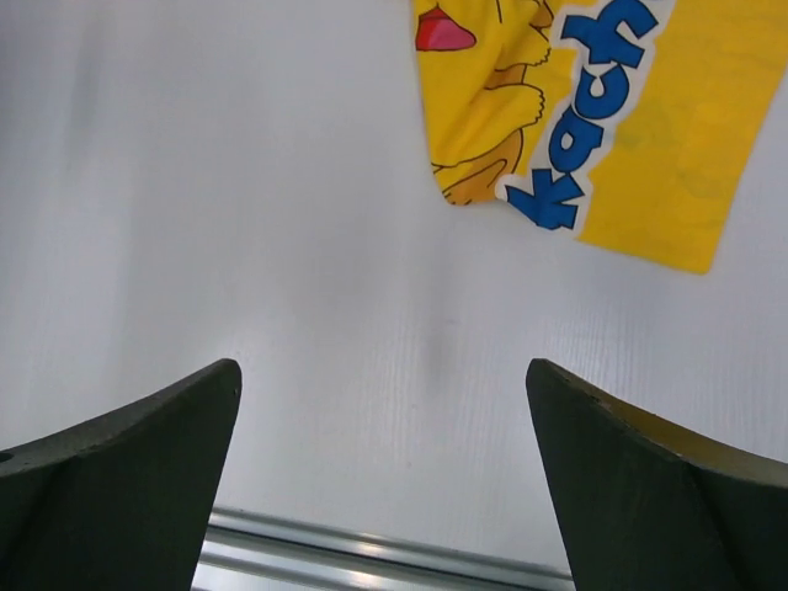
How should the gripper move laterally to back off from the rail at (x=369, y=560): to the right or to the left?
Answer:
right
Does moving the gripper forward 10 centimetres result in the fingertips stopping short of the cloth at (x=616, y=111)?
Answer:
yes
Which direction, right or left, would a robot push the cloth at (x=616, y=111) to get it to the rail at (x=369, y=560)?
Answer:
left
Toward the rail at (x=369, y=560) in the image: is the cloth at (x=616, y=111) moved up or down?
Answer:
down
